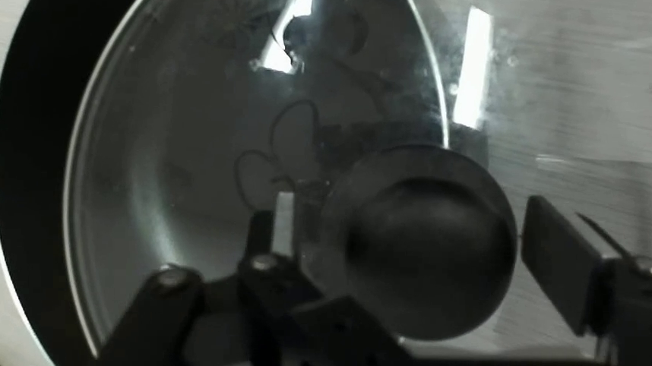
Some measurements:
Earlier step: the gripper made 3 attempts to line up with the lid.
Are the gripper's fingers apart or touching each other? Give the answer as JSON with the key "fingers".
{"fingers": "apart"}

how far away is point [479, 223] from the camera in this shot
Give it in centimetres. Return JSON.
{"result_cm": 15.0}

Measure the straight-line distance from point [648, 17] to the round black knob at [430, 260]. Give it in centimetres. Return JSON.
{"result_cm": 16.6}

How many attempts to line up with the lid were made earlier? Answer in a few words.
3 attempts

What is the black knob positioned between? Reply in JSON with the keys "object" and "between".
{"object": "black knob", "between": "gripper fingers"}

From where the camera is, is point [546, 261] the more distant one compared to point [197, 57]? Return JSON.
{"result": false}

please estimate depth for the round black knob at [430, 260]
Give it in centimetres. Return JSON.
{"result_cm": 15.1}

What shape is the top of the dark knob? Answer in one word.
Round

